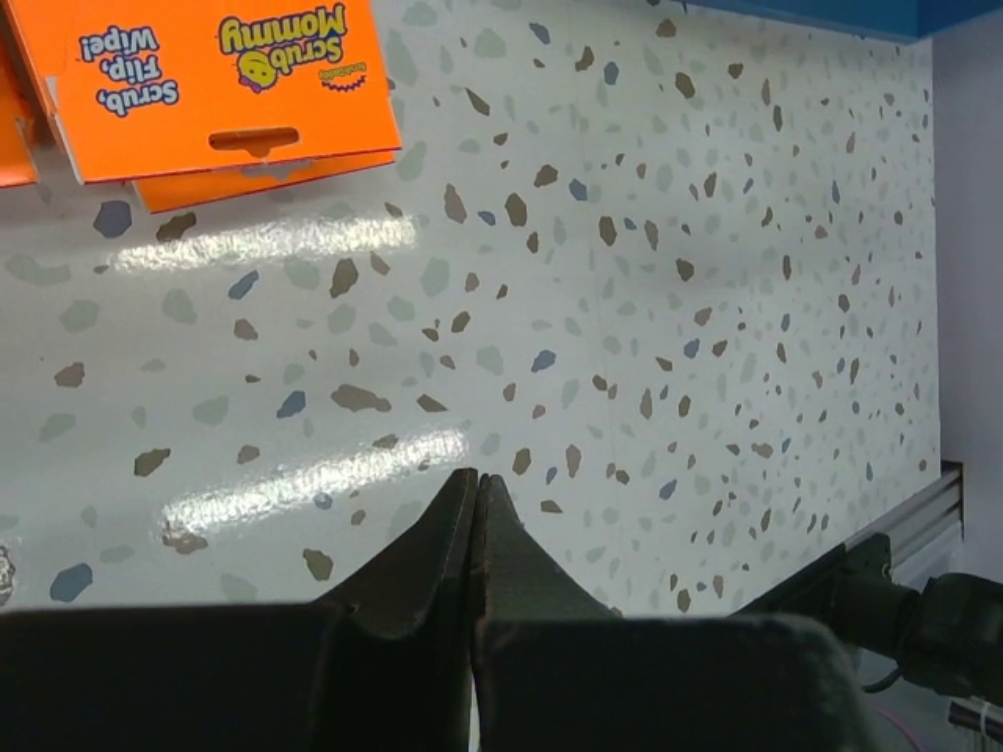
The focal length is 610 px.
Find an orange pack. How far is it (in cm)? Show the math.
Location: (212, 77)
Endpoints: (38, 91), (386, 91)
Size in pixels = 386 - 38 = 348 px
Physical size ≈ 10.0 cm
Depth = focal length × physical size / size in pixels = 610 × 10.0 / 348 = 17.5 cm
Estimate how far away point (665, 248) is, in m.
0.420
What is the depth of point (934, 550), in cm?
69.0
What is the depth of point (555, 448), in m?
0.374
